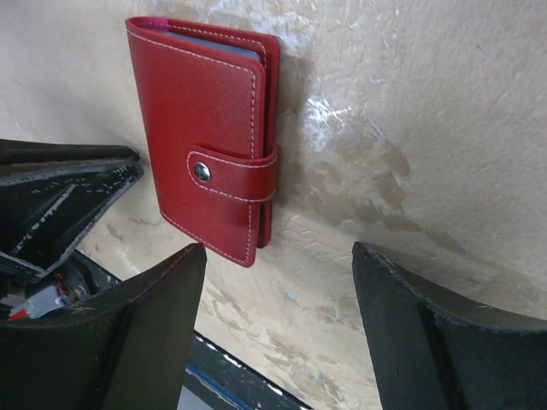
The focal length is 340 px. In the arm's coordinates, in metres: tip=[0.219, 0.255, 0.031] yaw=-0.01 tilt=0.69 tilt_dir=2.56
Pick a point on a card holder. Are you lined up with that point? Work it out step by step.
Card holder: pixel (208, 96)
Going straight down, the gripper lands at: (301, 229)
Error right in the picture: about -0.030 m
Error up in the picture: about 0.064 m
Picture right, in the arm's axes = (cos(yaw), sin(yaw)) = (cos(-0.01), sin(-0.01)) = (1.000, -0.010)
Picture up, in the arm's axes = (-sin(yaw), cos(yaw)) = (0.010, 1.000)
Move = error right * picture right + error up * picture up = -0.030 * (1.000, -0.010) + 0.064 * (0.010, 1.000) = (-0.029, 0.064) m
New position = tip + move = (0.219, 0.255) + (-0.029, 0.064) = (0.190, 0.319) m
Distance to move = sqrt((-0.029)^2 + 0.064^2) = 0.070 m
Lined up (within 0.02 m)? 0.070 >= 0.02, so no
